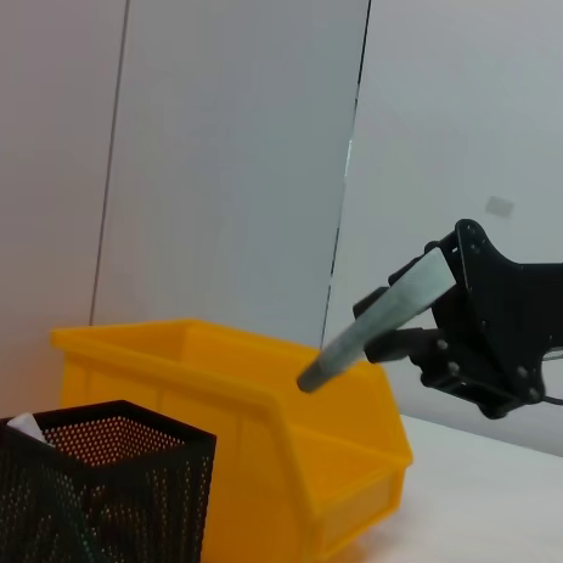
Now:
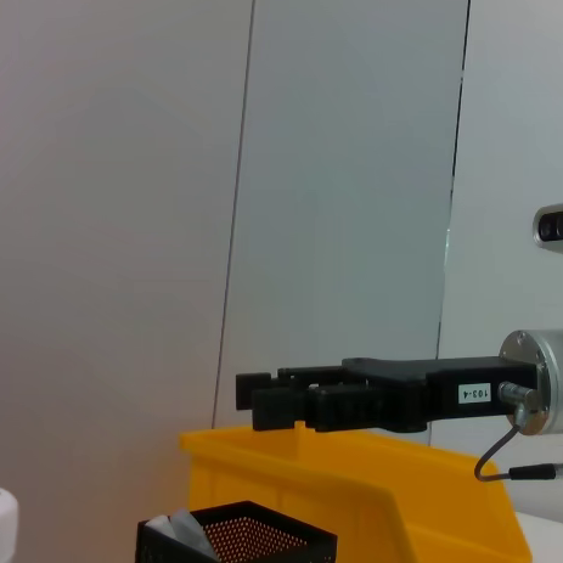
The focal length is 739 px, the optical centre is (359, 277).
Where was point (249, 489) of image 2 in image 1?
[127, 388]
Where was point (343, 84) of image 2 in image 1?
out of view
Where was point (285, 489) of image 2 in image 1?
[165, 389]
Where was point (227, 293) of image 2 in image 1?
[109, 182]
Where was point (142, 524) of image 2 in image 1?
[3, 422]
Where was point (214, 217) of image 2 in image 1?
[94, 96]
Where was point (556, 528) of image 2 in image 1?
[436, 430]
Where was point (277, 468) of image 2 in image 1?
[158, 368]
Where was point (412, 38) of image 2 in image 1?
out of view
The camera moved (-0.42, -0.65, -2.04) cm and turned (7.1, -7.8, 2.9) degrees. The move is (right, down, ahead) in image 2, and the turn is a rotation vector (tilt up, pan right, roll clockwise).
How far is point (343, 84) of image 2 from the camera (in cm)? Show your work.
Same point in image 1: out of view, so can't triangulate
Depth by eye ≈ 75.0 cm
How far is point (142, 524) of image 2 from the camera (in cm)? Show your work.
Same point in image 1: (3, 422)
Lens distortion: small
Without the rotation = (3, 422) rotated by (-7.1, 7.8, -2.9) degrees = (120, 525)
Disparity in x = 120 − 142 = -22 px
Pixels from centre = 120 − 359 = -239 px
Depth = (focal length × move right − pixels from centre × move ahead) ÷ disparity = (739 × (-0.42) − (-239) × (-2.04)) ÷ (-22) = (-310.38 − 487.56) ÷ (-22) = -797.94 ÷ (-22) = 36.3 cm
